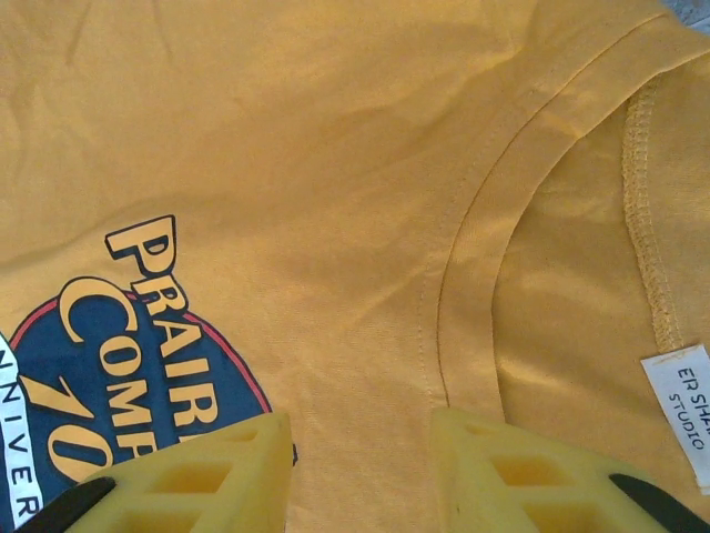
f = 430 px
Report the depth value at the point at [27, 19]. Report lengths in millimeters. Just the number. 194
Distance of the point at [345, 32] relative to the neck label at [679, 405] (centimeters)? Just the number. 16.1
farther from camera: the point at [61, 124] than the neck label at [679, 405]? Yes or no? Yes.
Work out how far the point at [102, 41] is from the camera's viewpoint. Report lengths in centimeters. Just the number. 18.3
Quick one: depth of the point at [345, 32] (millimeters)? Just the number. 153
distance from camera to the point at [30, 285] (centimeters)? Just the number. 19.6
